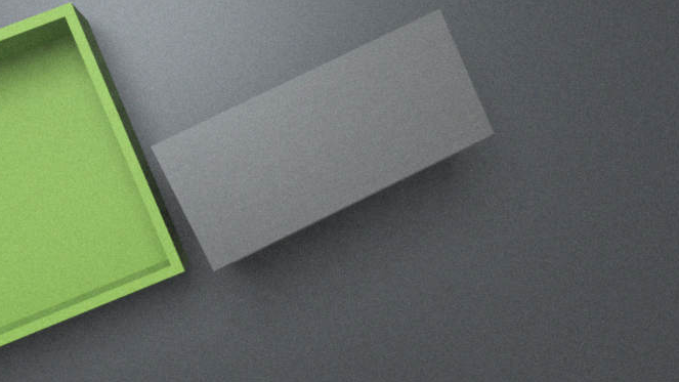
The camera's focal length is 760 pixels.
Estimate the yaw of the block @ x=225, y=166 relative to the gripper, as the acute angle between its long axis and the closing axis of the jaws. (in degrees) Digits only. 26
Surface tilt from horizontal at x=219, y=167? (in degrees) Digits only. 0
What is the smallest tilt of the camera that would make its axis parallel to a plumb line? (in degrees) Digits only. 9
